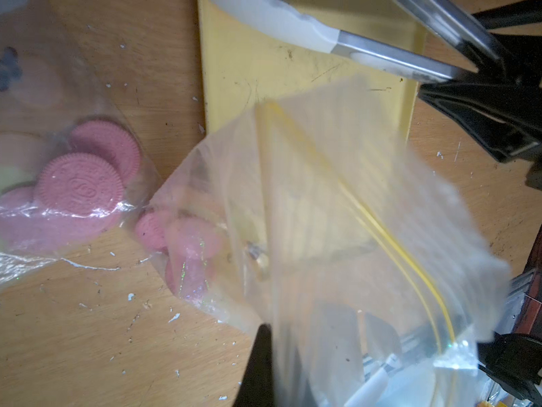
Question: So how far away from us is the point at (226, 389) in this picture in cm? Round it. Answer in JSON.
Answer: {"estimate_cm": 28}

Question: How far is the point at (223, 89) from the point at (127, 110) in cm? Round it. Answer in JSON.
Answer: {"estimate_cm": 7}

Question: Please determine how far apart the point at (368, 80) and the point at (226, 389) are. In cm, please. Round it. Answer in JSON.
Answer: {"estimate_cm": 37}

Question: Estimate the distance between the camera and the point at (17, 355). In cm, please. Round it. Answer in JSON.
Answer: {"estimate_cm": 17}

Question: What is the distance between the point at (100, 13) and the point at (266, 91), measured point to point in cm? Round it. Answer in JSON.
Answer: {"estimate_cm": 12}

